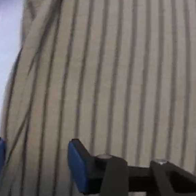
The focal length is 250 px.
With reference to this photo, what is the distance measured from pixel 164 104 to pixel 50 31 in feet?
0.313

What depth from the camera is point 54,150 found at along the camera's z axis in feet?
0.541

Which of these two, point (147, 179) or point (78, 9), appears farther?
point (78, 9)

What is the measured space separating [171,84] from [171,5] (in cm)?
6.3

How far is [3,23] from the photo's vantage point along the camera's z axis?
0.172m

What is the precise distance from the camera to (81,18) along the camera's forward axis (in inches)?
6.96

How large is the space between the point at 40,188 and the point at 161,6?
0.160 m

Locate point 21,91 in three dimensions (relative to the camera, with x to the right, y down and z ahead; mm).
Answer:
(-51, -4, 164)

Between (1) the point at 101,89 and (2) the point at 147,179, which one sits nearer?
(2) the point at 147,179

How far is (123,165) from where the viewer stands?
88 mm

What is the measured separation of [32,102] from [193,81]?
4.57 inches

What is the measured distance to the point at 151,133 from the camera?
0.565ft

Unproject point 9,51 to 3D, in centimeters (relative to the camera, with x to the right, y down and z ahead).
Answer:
(-6.3, -3.3, 17.0)

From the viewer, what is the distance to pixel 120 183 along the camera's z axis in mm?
75

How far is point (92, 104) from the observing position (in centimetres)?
17.2

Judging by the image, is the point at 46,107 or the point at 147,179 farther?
the point at 46,107

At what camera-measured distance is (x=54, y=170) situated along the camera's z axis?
16.4 centimetres

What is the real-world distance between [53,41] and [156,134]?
97mm

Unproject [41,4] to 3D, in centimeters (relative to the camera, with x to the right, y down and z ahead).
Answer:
(-3.8, -6.5, 16.4)

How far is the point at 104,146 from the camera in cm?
16.9
